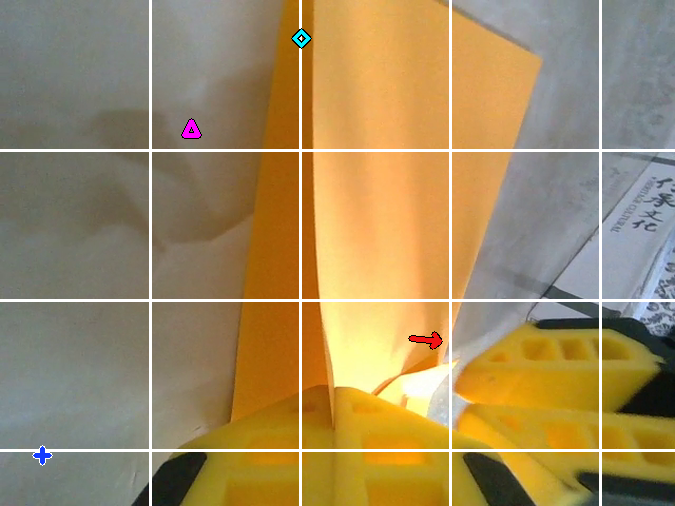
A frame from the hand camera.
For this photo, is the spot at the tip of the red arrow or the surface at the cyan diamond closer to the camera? The nearer to the camera, of the spot at the tip of the red arrow and the surface at the cyan diamond, is the surface at the cyan diamond.
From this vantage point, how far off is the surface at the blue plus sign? The depth of the surface at the blue plus sign is 2.4 inches.
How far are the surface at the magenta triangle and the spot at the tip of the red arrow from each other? The vector from the surface at the magenta triangle to the spot at the tip of the red arrow has a length of 4.9 inches.
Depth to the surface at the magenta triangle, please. From the lens, the surface at the magenta triangle is about 2.3 inches away.
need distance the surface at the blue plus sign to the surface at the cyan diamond The surface at the cyan diamond lies at a distance from the surface at the blue plus sign of about 3.0 inches.
